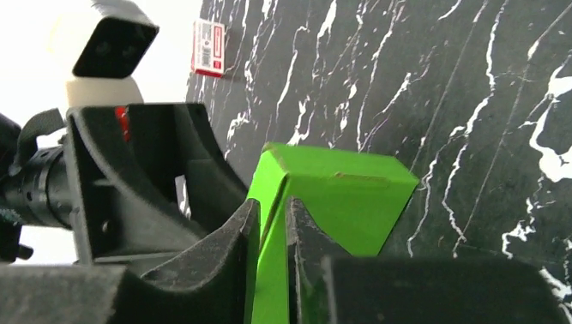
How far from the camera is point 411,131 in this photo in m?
0.200

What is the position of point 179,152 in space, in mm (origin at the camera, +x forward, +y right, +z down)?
(249, -71, -7)

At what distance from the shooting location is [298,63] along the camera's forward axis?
1.015 feet

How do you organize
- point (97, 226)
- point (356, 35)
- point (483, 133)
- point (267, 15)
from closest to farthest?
point (483, 133) → point (97, 226) → point (356, 35) → point (267, 15)

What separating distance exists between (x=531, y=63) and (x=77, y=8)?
21.9 centimetres

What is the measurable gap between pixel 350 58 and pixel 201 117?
0.108 meters

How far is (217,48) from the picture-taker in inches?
18.57

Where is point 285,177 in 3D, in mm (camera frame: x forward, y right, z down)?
(160, 0, 7)

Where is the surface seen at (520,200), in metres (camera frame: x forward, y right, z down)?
(0.147, 0.094, 0.015)

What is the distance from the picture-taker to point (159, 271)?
75 mm

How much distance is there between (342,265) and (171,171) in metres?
0.223

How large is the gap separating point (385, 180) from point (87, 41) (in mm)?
170

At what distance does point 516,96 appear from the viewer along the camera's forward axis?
15.2cm

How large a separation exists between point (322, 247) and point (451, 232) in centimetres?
10.7

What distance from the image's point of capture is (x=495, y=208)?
15.6 cm

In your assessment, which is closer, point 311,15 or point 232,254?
point 232,254

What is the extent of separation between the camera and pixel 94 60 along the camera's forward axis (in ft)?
0.680

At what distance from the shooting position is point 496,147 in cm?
15.8

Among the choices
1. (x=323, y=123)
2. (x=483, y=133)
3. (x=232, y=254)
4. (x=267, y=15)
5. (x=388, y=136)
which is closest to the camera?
(x=232, y=254)

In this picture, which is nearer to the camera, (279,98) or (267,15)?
(279,98)

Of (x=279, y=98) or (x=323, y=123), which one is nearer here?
(x=323, y=123)

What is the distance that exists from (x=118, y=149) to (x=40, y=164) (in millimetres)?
85

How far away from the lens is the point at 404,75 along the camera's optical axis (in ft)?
0.679
